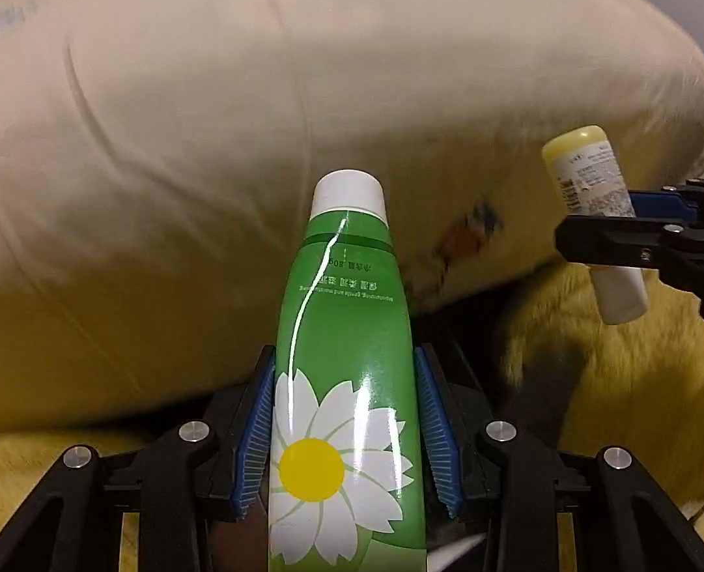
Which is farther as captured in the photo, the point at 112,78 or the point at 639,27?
the point at 639,27

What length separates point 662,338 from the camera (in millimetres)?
244

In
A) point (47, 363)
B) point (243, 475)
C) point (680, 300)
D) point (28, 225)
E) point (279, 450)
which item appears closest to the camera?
point (243, 475)

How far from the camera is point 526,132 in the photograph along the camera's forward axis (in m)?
0.210

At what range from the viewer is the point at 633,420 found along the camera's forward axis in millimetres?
240

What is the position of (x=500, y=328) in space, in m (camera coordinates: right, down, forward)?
(0.182, 0.054, 0.470)

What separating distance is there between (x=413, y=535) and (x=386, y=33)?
199mm

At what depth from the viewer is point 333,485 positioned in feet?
0.292

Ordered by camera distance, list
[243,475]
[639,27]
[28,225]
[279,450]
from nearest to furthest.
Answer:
[243,475] → [279,450] → [28,225] → [639,27]

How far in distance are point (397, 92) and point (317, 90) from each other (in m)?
0.039

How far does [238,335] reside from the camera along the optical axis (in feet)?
0.778

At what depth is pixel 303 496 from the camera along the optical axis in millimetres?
89

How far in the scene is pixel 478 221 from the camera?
0.857 ft

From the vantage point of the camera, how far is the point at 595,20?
242 mm

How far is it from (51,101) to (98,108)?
25 mm

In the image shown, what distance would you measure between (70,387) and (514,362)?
1.480ft

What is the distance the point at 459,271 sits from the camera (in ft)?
1.028

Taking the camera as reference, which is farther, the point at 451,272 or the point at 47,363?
the point at 451,272

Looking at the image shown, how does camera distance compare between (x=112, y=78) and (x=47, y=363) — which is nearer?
(x=112, y=78)

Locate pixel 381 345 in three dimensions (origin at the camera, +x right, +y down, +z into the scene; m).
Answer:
(0.008, 0.017, 0.113)

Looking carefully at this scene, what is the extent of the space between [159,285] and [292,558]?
5.43 inches

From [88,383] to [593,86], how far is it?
392 millimetres

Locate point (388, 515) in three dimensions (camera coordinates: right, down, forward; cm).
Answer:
(0.9, 5.5, 8.5)
